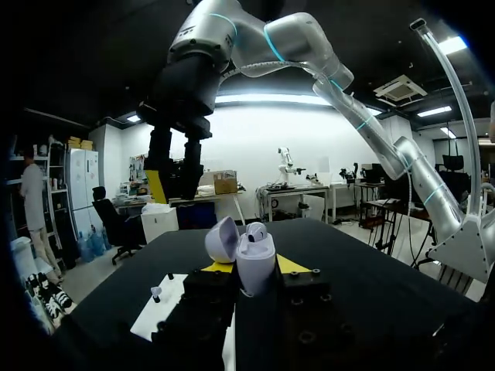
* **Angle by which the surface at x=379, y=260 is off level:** 0°
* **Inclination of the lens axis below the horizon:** 3°
